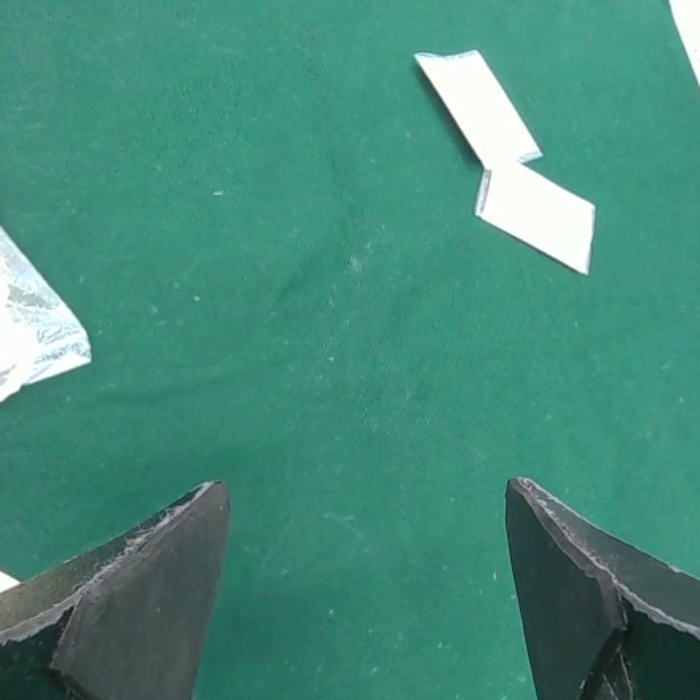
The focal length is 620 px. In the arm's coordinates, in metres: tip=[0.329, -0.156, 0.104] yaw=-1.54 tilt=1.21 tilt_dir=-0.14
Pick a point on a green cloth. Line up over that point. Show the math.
Green cloth: pixel (238, 182)
Going straight down, the gripper lands at: (275, 530)
Error right in the picture ≈ -0.026 m
Error up in the picture ≈ 0.141 m
Picture right, in the arm's axes = (cos(yaw), sin(yaw)) = (cos(-1.54), sin(-1.54)) = (0.031, -1.000)
Picture up, in the arm's axes = (-sin(yaw), cos(yaw)) = (1.000, 0.031)
Move = error right × picture right + error up × picture up = -0.026 × (0.031, -1.000) + 0.141 × (1.000, 0.031) = (0.140, 0.030) m
Goal = tip + move = (0.329, -0.156) + (0.140, 0.030) = (0.469, -0.126) m
Length of the move = √(0.140² + 0.030²) = 0.143 m
Already lined up (within 0.02 m)? 0.143 ≥ 0.02, so no
